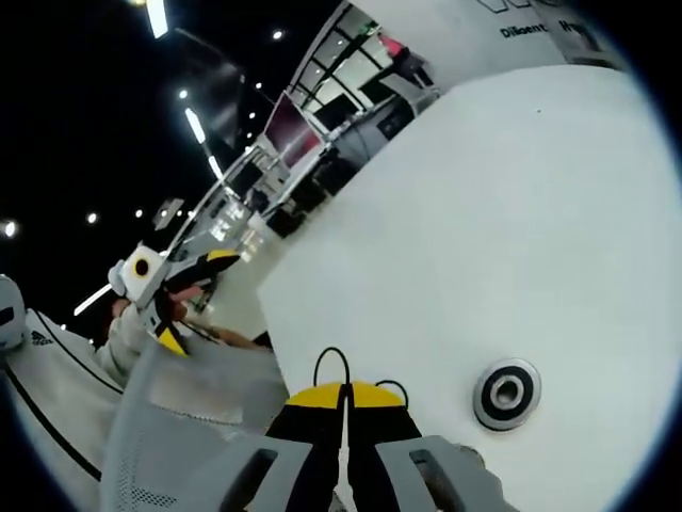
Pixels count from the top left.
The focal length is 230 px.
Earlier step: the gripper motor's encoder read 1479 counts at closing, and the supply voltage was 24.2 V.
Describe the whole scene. A gripper with yellow-and-black fingertips is over a white tabletop that holds a round metal part with a dark ring. To the left, a person in a light top with dark stripes is near a similar yellow-and-black gripper. Behind them is an office-like space with desks, monitors, a person in pink and a dark ceiling with bright lights.
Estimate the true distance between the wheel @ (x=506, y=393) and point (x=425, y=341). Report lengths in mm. 84
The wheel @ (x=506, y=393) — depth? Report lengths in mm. 86
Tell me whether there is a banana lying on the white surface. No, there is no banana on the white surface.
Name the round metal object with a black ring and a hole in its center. It looks like a ball bearing.
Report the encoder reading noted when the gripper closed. 1479 counts
